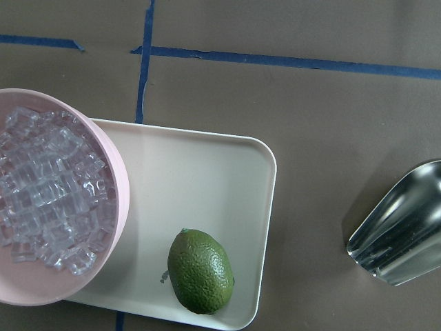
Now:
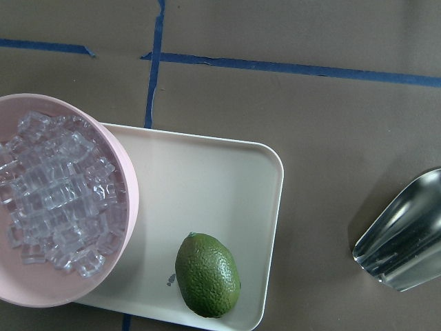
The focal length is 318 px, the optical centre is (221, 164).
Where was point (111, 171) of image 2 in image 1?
[101, 167]
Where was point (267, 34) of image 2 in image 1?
[259, 26]
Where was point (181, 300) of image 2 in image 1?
[174, 297]
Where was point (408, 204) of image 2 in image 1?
[403, 197]
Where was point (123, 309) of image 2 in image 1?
[117, 307]
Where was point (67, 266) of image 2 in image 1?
[58, 264]
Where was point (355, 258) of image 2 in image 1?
[350, 253]
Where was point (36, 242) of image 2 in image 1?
[26, 240]
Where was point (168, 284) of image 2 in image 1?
[161, 281]
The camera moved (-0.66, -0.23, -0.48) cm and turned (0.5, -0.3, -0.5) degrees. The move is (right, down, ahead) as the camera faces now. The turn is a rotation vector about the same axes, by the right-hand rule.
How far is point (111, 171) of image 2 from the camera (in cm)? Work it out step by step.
Same point in image 1: (101, 167)
Lens distortion: small
Corrected for the turn = (101, 167) rotated by (-0.5, 0.3, 0.5) degrees = (103, 169)
Shift in x = 103 - 111 = -8 px, too small to triangulate
Estimated depth ≈ 33.0 cm
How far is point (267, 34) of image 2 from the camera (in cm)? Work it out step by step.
Same point in image 1: (259, 26)
Lens distortion: small
Corrected for the turn = (259, 26) rotated by (-0.5, 0.3, 0.5) degrees = (262, 30)
Shift in x = 262 - 267 = -5 px, too small to triangulate
Estimated depth ≈ 35.7 cm
